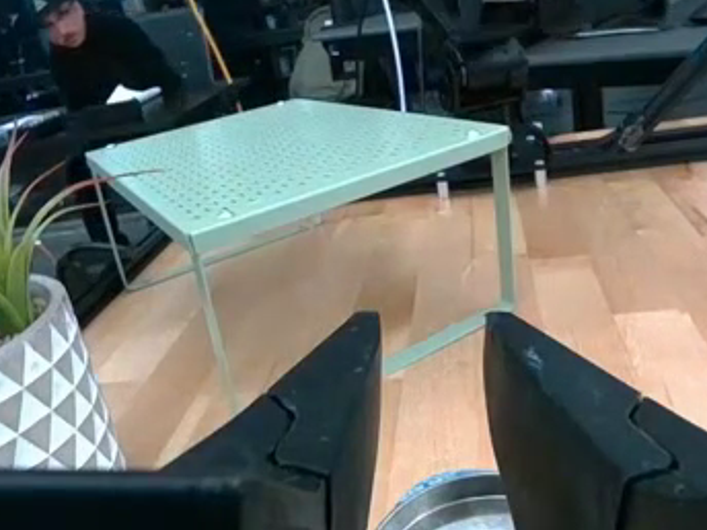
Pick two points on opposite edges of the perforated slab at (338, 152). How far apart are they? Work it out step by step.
Actual size ≈ 22.8 cm
Opposite edges: (134, 204), (467, 121)
Apparent size = √((467 - 134)² + (204 - 121)²) = 343 px
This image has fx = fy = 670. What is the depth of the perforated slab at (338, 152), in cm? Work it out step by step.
Depth = focal length · actual size / apparent size = 670 · 22.8 / 343 = 44.5 cm
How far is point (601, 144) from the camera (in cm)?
72.7
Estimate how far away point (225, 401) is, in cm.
43.3
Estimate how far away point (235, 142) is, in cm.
53.6
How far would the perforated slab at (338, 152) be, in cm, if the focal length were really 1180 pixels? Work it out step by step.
Depth = focal length · actual size / apparent size = 1180 · 22.8 / 343 = 78.4 cm
